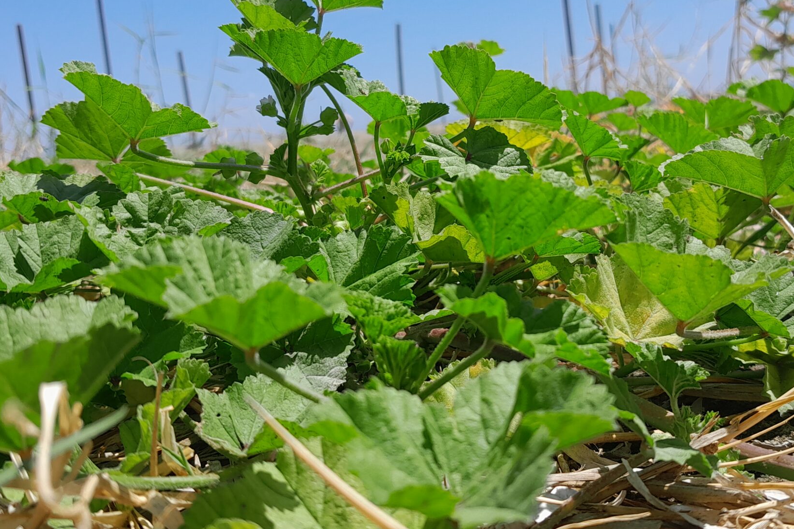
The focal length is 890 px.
(1) Compare the depth of the green stem near <202, 163> and the mallow leaf near <468, 440>; which is closer to the camera?
Solution: the mallow leaf
(2) Set the gripper width for the green stem near <202, 163>: how wide is it, in cm?
Solution: approximately 0.3 cm
